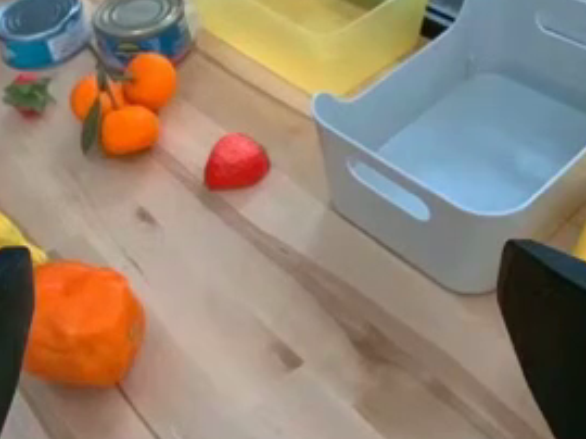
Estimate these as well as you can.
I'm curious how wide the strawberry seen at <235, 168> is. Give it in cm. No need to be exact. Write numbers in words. Four centimetres
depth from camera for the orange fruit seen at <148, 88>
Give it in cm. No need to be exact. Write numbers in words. Fifty-four centimetres
